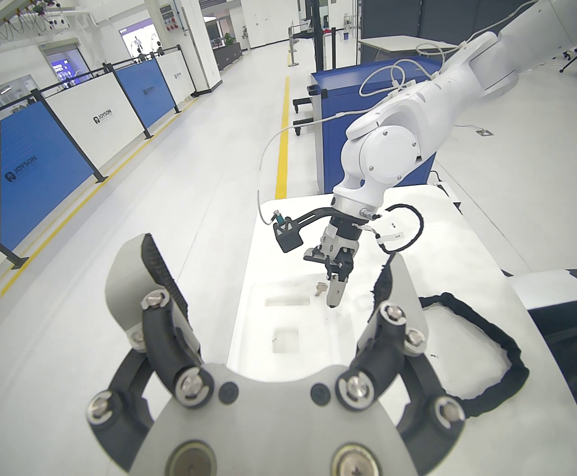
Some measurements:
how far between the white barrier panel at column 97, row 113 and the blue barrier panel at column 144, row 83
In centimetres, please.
142.9 centimeters
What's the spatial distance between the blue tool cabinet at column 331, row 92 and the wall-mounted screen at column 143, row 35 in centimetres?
648.5 centimeters
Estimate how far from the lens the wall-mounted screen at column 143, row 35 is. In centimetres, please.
463.4 centimeters
